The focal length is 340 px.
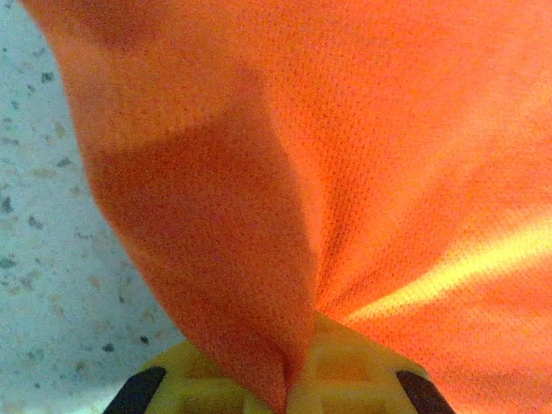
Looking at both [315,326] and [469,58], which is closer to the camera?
[315,326]

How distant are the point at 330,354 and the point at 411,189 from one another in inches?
2.11

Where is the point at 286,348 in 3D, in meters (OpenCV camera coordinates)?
(0.002, 0.028, 0.069)

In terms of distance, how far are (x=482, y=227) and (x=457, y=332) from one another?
34mm

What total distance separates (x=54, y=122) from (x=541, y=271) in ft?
0.481

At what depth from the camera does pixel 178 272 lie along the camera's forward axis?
0.265 feet

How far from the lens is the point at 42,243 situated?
3.18 inches

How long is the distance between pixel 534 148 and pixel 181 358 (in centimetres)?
12.0

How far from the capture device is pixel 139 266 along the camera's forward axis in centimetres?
8.4

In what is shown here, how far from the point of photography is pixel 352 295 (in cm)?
9.6

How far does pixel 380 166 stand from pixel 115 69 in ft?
0.235

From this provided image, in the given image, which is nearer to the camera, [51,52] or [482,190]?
[51,52]

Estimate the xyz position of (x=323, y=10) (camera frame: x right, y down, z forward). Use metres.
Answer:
(0.013, -0.053, 0.091)

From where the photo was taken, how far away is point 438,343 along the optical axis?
0.341 ft

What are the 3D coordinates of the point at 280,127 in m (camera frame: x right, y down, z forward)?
(0.001, -0.021, 0.090)

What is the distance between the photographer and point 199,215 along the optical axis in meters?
0.082

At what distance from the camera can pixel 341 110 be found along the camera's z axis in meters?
0.093

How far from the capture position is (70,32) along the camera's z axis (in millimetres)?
78

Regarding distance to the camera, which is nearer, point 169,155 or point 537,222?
point 169,155

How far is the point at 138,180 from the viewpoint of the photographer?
0.081 meters

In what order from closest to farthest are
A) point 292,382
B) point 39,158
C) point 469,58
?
point 292,382 → point 39,158 → point 469,58

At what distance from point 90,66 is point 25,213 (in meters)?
0.038

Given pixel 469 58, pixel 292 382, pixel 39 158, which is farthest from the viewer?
pixel 469 58
